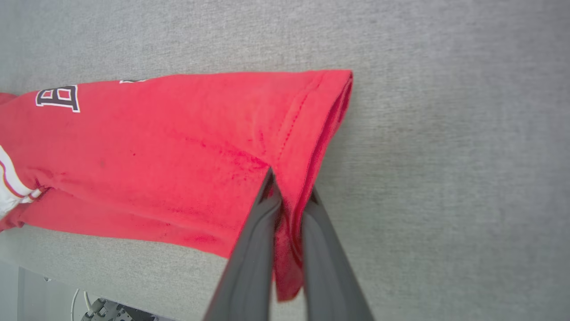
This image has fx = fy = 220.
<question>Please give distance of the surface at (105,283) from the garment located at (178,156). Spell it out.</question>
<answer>six inches</answer>
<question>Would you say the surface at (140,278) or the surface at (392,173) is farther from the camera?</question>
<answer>the surface at (140,278)</answer>
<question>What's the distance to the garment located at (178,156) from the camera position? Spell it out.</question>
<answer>seven inches</answer>
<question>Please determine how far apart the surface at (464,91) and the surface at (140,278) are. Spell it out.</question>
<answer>eleven inches</answer>
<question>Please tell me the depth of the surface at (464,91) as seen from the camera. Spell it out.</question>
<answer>five inches</answer>
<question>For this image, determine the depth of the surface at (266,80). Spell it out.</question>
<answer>five inches</answer>
